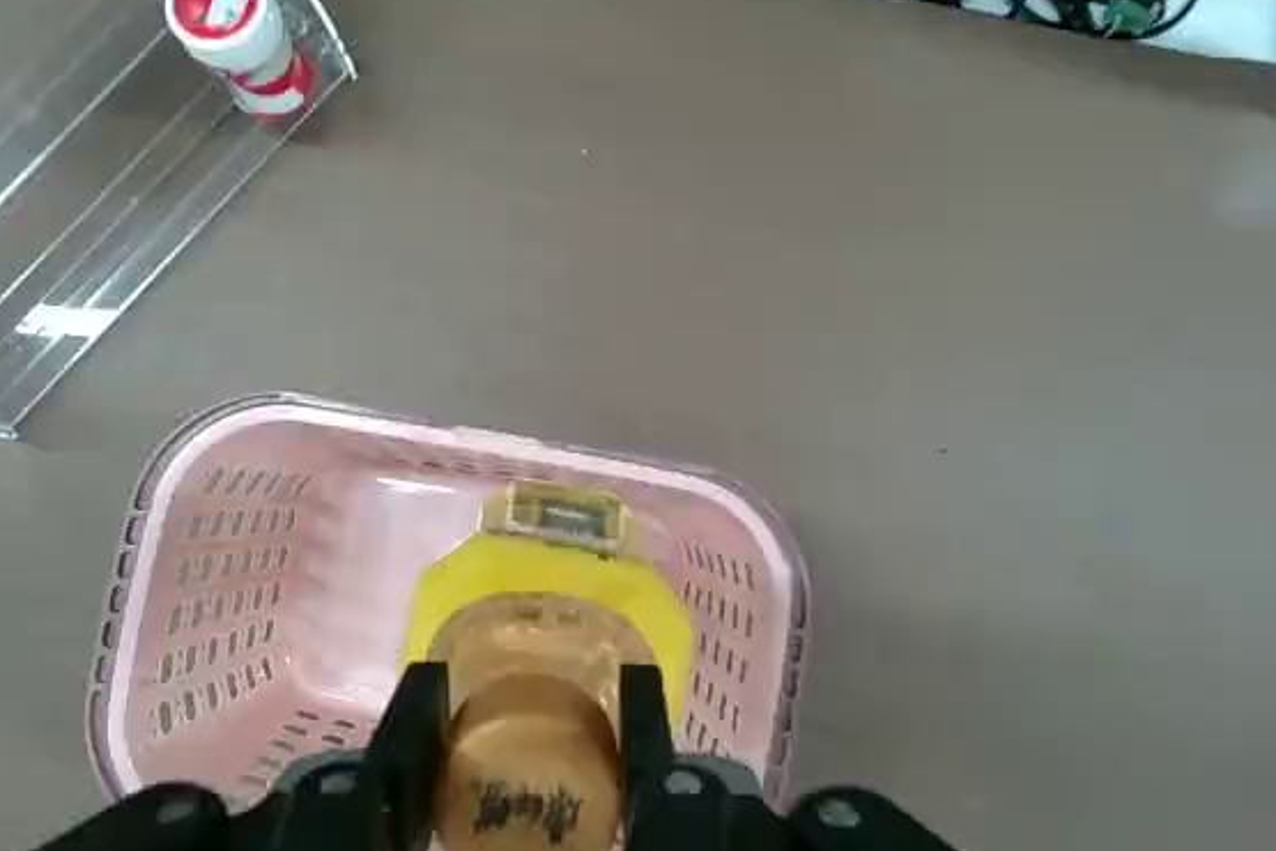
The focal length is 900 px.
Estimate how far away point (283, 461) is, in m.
0.470
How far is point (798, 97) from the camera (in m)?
0.589
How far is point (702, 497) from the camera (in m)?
0.404
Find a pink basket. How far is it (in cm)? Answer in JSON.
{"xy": [286, 527], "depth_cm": 52.5}
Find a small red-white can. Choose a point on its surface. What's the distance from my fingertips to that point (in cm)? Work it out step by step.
Where the fingertips would meet: at (536, 709), depth ≈ 15.6 cm
Small red-white can: at (224, 14), depth ≈ 45.5 cm
Ahead = object depth - fingertip depth = 45.5 - 15.6 = 29.9 cm
Right of the fingertips ≈ -17.6 cm
Down from the fingertips ≈ -25.9 cm
Total distance = √(ahead² + right² + down²) = √(29.9² + (-17.6)² + (-25.9)²) = 43.3 cm
